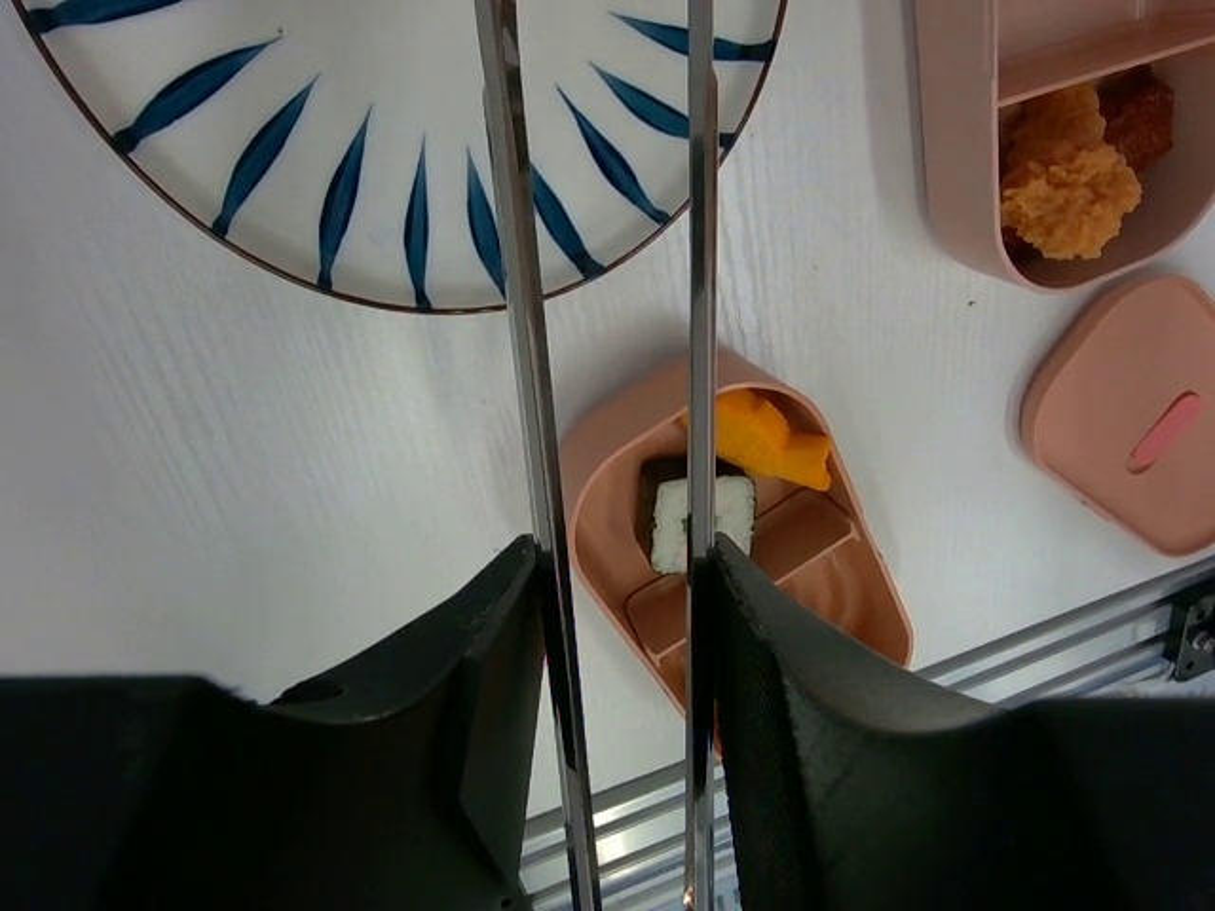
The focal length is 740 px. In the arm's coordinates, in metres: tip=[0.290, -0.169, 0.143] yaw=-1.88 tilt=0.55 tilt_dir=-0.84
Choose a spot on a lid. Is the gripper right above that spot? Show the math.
Lid: at (1121, 403)
Where the gripper would land: (516, 375)
Offset right in the image ~ 0.282 m
Offset up in the image ~ -0.039 m
Image right, in the arm's axes = (cos(yaw), sin(yaw)) = (cos(-1.88), sin(-1.88)) = (-0.304, -0.953)
Image up, in the arm's axes = (-sin(yaw), cos(yaw)) = (0.953, -0.304)
Move = offset right * image right + offset up * image up = 0.282 * (-0.304, -0.953) + (-0.039) * (0.953, -0.304) = (-0.123, -0.257) m
Goal = tip + move = (0.290, -0.169) + (-0.123, -0.257) = (0.167, -0.426) m
Length of the move = sqrt((-0.123)**2 + (-0.257)**2) = 0.285 m
Lined up (within 0.02 m)? 0.285 >= 0.02, so no
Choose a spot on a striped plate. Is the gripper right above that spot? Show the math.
Striped plate: at (310, 131)
Where the gripper would land: (516, 375)
Offset right in the image ~ -0.056 m
Offset up in the image ~ 0.081 m
Image right, in the arm's axes = (cos(yaw), sin(yaw)) = (cos(-1.88), sin(-1.88)) = (-0.304, -0.953)
Image up, in the arm's axes = (-sin(yaw), cos(yaw)) = (0.953, -0.304)
Move = offset right * image right + offset up * image up = -0.056 * (-0.304, -0.953) + 0.081 * (0.953, -0.304) = (0.094, 0.029) m
Goal = tip + move = (0.290, -0.169) + (0.094, 0.029) = (0.384, -0.140) m
Length of the move = sqrt(0.094**2 + 0.029**2) = 0.098 m
Lined up (within 0.02 m)? 0.098 >= 0.02, so no
